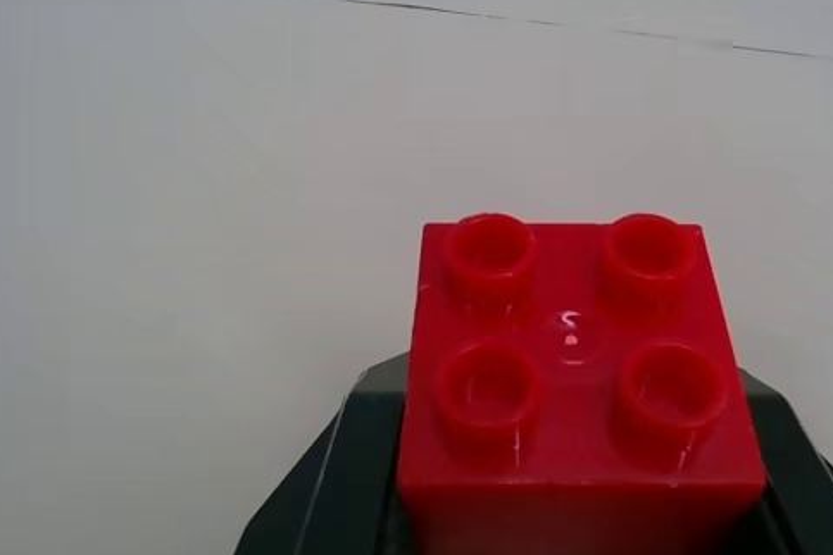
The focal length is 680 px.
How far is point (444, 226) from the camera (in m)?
0.077
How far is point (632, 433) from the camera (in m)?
0.061
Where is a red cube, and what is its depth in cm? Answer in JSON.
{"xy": [578, 462], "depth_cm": 6.1}
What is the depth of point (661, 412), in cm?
6.1
